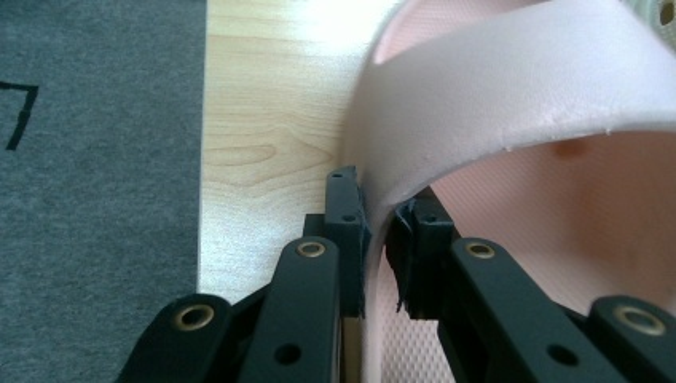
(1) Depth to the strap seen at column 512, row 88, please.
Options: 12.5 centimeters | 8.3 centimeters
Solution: 8.3 centimeters
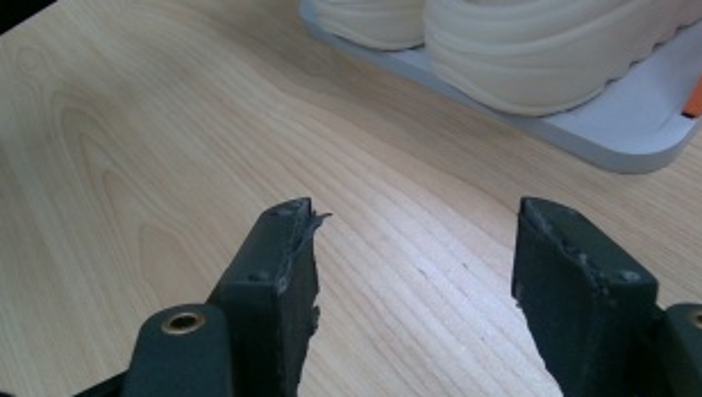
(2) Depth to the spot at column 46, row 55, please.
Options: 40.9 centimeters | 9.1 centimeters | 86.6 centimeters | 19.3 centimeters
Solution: 40.9 centimeters
